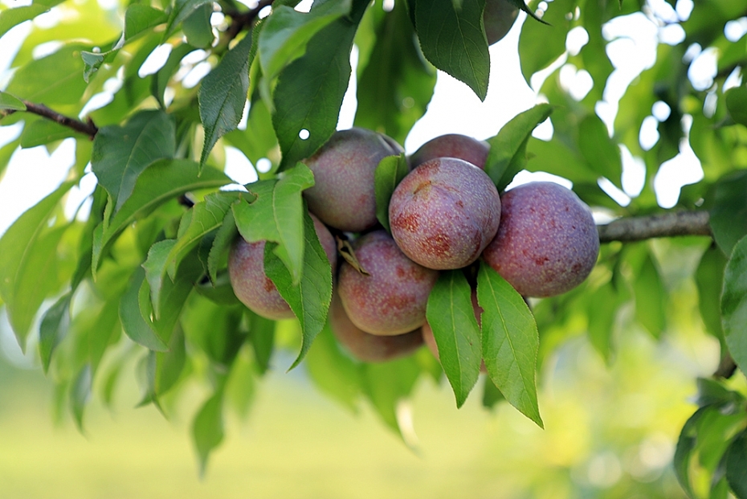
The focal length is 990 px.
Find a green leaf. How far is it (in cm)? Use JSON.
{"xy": [509, 341], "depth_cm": 38.8}
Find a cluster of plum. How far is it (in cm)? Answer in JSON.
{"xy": [422, 238], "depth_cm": 40.3}
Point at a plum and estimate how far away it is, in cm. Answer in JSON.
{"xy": [544, 239], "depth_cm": 41.5}
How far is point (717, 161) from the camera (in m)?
0.601
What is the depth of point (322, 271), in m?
0.376
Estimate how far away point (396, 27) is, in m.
0.516
